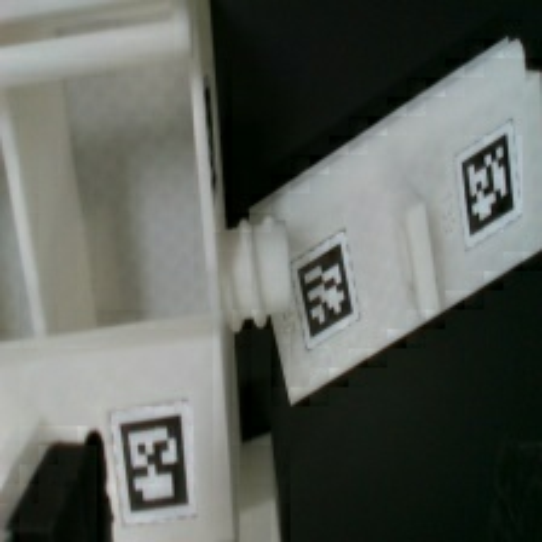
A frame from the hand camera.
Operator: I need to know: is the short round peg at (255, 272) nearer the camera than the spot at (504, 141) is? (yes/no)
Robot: Yes.
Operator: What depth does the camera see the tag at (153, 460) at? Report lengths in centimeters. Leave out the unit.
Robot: 13.0
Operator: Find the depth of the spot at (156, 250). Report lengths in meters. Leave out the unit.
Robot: 0.173
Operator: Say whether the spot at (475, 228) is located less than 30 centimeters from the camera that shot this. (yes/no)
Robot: Yes.
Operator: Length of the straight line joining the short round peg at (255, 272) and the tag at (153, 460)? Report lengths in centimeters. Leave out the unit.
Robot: 5.0
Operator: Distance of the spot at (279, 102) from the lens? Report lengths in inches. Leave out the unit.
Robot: 6.5
